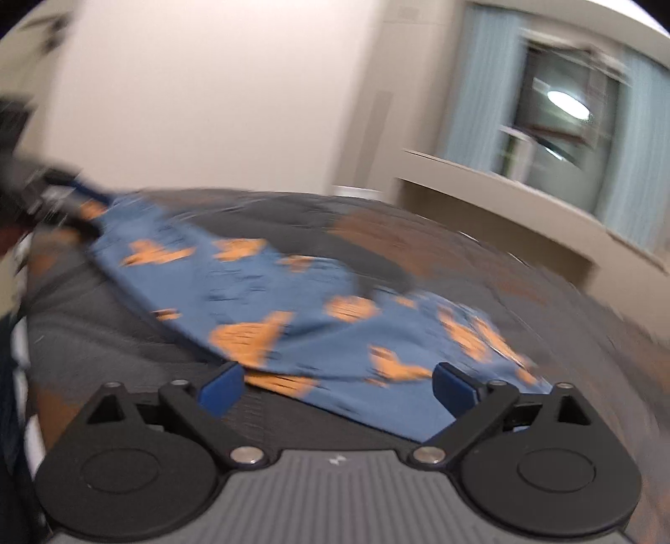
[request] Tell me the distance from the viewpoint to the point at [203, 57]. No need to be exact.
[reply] 1.15 metres
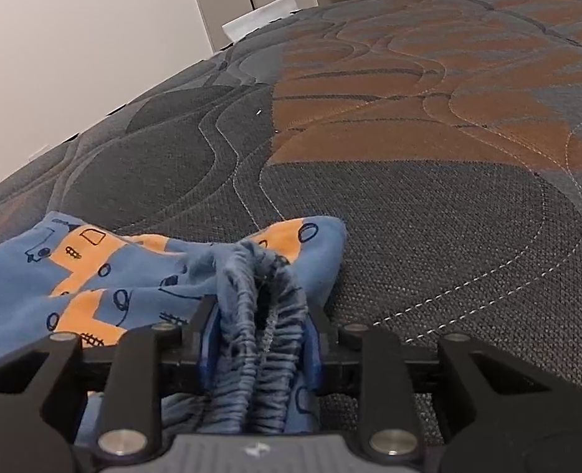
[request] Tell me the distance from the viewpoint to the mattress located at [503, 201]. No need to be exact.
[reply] 0.25 metres
